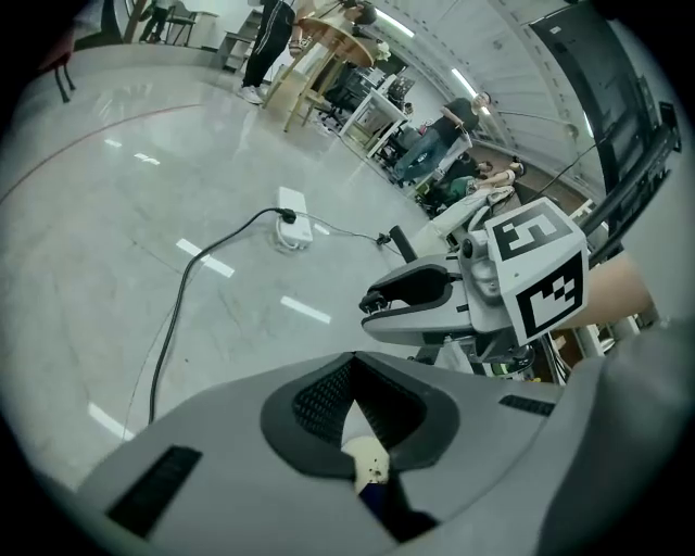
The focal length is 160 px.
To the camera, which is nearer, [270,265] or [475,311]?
[475,311]

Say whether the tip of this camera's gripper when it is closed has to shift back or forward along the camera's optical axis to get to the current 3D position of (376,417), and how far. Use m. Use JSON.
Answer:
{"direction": "back", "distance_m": 0.030}

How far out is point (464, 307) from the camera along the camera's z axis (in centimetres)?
11.1

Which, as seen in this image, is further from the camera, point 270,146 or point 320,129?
point 320,129

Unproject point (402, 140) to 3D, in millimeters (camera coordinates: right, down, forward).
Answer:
(903, -2302, 2275)

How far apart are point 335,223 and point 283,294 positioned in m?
0.372

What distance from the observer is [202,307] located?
0.740 feet

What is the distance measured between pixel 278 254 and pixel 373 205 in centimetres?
80.3

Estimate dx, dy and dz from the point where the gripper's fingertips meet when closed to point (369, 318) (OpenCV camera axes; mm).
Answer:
(11, -11, 44)

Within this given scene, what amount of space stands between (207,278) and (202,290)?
26mm

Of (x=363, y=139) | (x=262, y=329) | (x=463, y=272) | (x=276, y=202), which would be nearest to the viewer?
(x=463, y=272)

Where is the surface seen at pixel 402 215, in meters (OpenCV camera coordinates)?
(0.470, -0.530, 1.377)

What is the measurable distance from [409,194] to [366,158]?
1.011 meters

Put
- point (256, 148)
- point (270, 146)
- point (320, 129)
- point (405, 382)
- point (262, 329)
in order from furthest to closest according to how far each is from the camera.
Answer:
point (320, 129) > point (270, 146) > point (256, 148) > point (262, 329) > point (405, 382)

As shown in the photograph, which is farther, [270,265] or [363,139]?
[363,139]

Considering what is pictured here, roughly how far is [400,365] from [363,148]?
126.06 inches

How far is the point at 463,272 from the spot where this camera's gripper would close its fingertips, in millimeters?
113

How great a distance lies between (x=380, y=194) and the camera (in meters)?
1.287

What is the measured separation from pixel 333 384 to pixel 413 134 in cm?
338.9

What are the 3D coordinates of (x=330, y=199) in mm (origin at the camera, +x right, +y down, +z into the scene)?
(-84, -340, 694)

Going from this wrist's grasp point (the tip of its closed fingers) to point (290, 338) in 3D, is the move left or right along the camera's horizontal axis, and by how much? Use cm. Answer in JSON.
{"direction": "left", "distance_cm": 12.5}

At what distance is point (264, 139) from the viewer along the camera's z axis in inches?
24.92

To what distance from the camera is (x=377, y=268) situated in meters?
0.634

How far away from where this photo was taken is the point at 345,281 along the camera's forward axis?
1.590 ft

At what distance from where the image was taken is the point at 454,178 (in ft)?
7.134

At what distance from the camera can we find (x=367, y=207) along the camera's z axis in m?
0.919

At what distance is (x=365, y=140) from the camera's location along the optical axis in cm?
251.0
